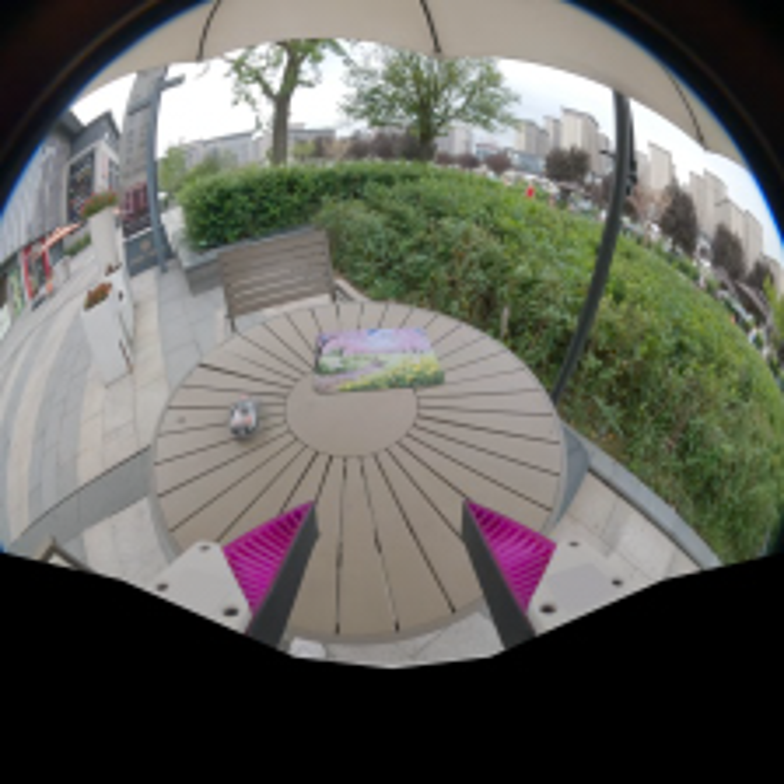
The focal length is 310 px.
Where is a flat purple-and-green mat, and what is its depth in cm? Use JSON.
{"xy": [379, 355], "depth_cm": 68.0}
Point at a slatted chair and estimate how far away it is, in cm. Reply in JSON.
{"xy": [281, 271], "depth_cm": 117.2}
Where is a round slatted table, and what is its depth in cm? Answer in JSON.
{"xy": [421, 474], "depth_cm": 46.6}
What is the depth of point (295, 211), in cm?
318.0
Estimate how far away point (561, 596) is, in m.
0.065
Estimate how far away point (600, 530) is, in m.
1.116
